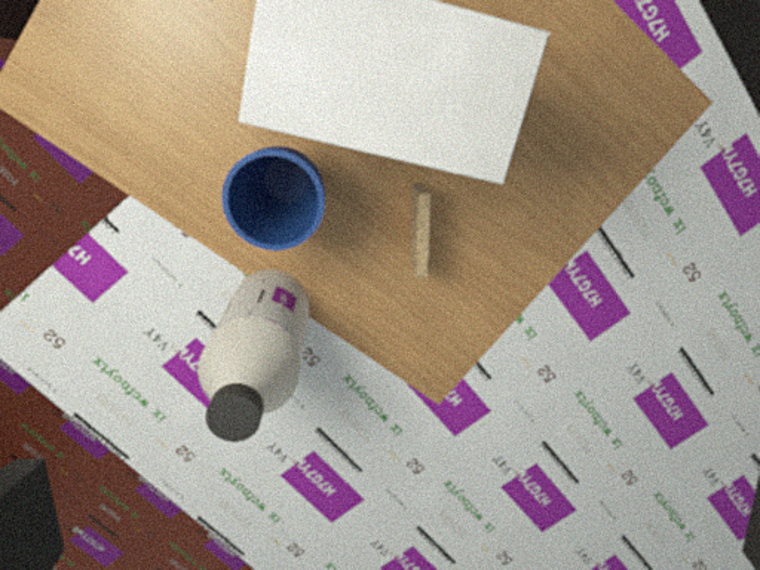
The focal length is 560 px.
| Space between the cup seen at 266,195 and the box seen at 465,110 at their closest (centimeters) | 1.8 |
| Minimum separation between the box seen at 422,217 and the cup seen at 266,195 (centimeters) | 6.7 |
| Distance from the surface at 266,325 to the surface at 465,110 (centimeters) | 18.1 |
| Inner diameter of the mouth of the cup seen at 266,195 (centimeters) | 5.5 |
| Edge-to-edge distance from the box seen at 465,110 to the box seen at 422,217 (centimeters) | 3.0 |
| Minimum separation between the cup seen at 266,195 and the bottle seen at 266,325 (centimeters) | 4.4 |
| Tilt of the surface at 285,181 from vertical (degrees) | 90 |
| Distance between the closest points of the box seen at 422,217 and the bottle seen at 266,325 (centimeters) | 8.9 |
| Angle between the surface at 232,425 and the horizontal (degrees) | 0 |
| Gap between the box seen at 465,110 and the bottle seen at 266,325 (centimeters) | 12.4 |
